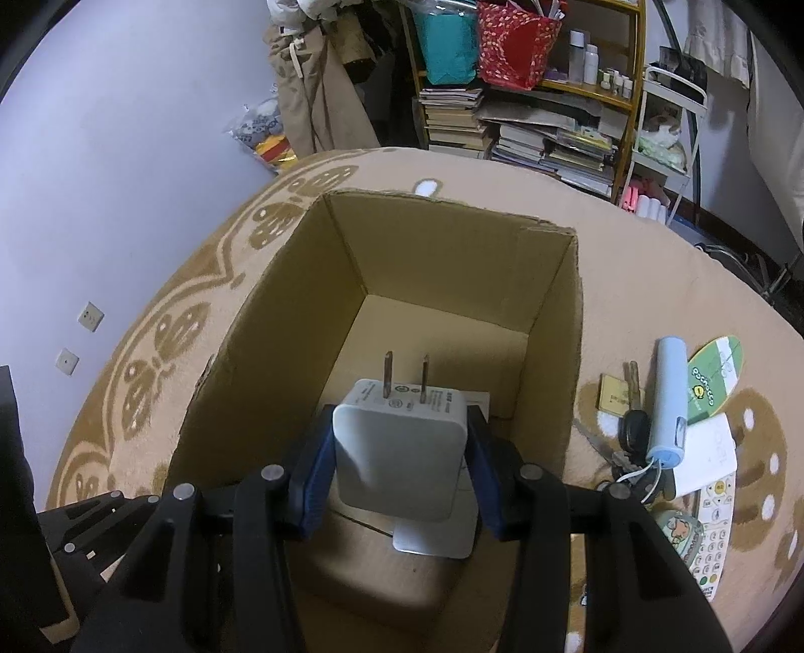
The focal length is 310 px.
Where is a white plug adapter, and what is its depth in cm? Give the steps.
Pixel: (400, 447)
Opposite edges: (332, 425), (463, 453)
Size in the image = √((463 − 332)² + (453 − 425)²) = 134 px
True size ≈ 4.3 cm
Distance from the camera = focal length × true size / size in the image = 310 × 4.3 / 134 = 9.9 cm
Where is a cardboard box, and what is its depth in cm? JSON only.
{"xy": [372, 273], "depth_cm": 22.1}
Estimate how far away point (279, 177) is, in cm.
45.7
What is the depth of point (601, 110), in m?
0.58
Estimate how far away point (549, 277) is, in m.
0.15
